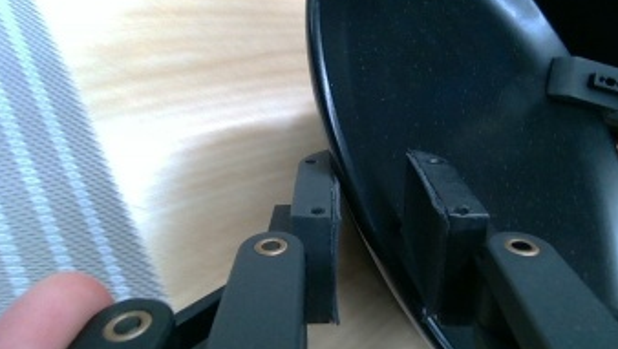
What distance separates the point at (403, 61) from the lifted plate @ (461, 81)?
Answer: They're about 3.8 centimeters apart.
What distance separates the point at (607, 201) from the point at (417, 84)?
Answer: They're about 12.0 centimeters apart.
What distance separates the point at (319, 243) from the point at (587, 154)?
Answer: They're about 19.5 centimeters apart.
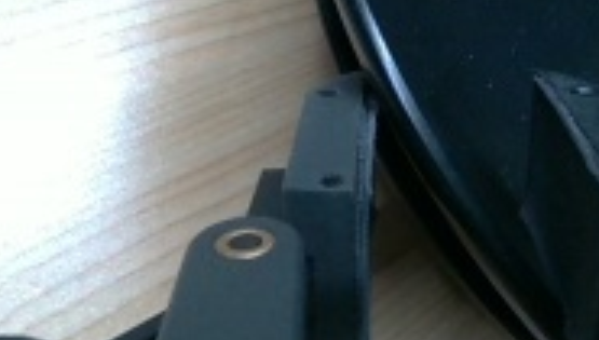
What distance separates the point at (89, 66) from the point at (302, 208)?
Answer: They're about 8.3 centimeters apart.
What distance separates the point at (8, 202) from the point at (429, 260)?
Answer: They're about 8.5 centimeters apart.
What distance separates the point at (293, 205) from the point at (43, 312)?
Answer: They're about 6.7 centimeters apart.
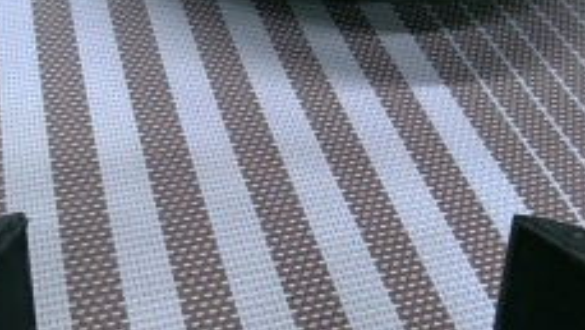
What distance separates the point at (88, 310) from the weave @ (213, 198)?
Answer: They're about 4.0 centimeters apart.
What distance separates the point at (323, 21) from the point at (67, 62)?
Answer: They're about 7.9 centimeters apart.
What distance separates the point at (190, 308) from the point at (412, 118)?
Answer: They're about 8.4 centimeters apart.
